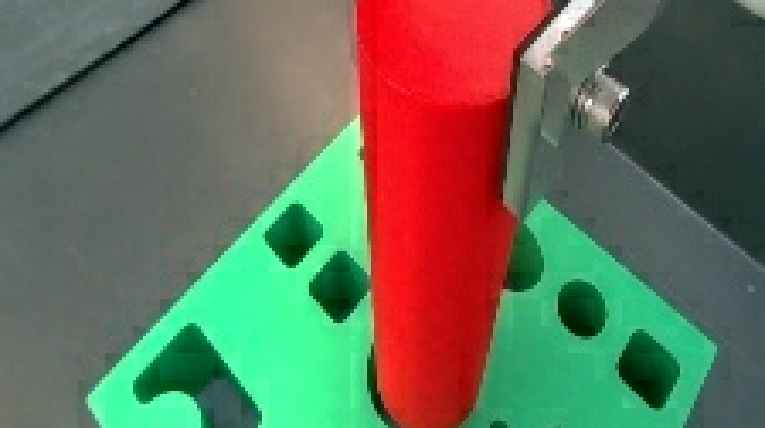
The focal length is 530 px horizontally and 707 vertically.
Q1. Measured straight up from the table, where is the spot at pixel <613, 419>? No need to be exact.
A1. about 49 mm

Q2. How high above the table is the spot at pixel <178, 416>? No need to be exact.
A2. about 49 mm

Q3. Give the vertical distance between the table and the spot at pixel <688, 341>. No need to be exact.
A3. about 49 mm

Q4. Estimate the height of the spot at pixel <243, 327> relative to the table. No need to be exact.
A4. about 49 mm

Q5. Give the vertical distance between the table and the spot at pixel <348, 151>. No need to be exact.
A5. about 49 mm

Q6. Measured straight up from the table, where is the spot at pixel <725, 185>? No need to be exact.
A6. about 29 mm

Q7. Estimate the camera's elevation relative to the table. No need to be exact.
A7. about 304 mm

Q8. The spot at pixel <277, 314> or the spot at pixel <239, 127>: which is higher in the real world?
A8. the spot at pixel <277, 314>

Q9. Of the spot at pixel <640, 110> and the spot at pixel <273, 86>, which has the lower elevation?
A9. the spot at pixel <273, 86>

